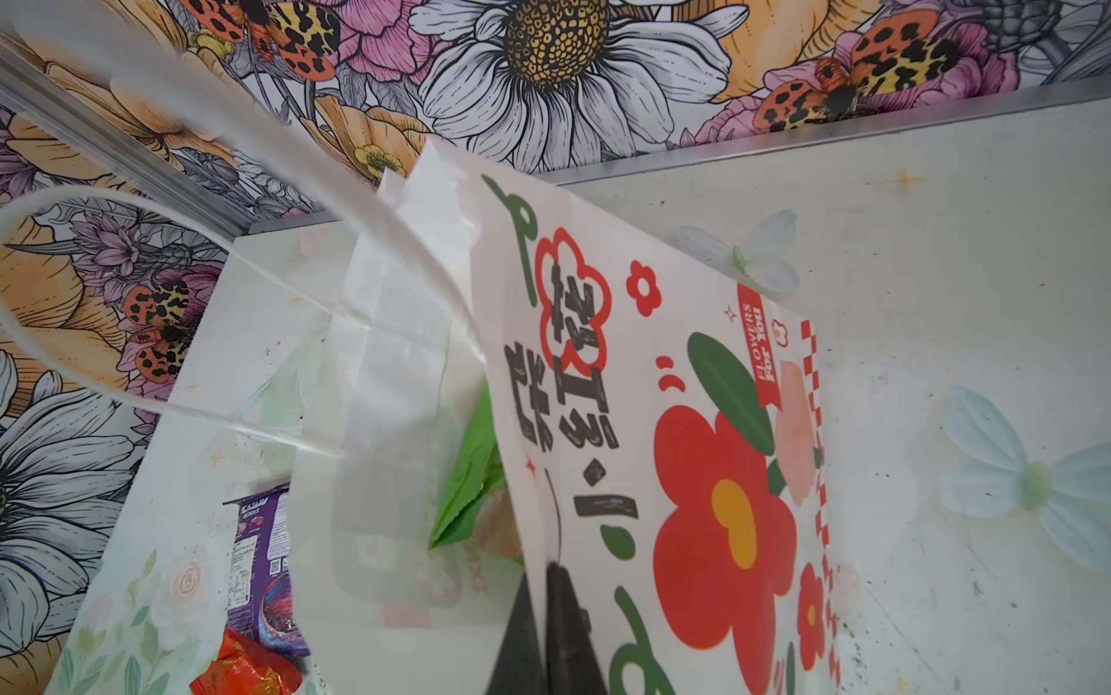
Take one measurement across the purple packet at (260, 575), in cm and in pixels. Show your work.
Actual size ≈ 15.0 cm
Edge pixels: (251, 495), (270, 649)
Size in pixels = √((270 − 251)² + (649 − 495)²) = 155 px
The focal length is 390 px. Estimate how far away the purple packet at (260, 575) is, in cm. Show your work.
Depth = focal length × actual size ÷ size in pixels = 390 × 15.0 ÷ 155 = 37.7 cm
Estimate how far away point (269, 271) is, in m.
0.589
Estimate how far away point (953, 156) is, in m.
0.333
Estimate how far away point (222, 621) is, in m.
0.420
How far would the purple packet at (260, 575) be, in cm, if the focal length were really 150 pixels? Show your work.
Depth = focal length × actual size ÷ size in pixels = 150 × 15.0 ÷ 155 = 14.5 cm
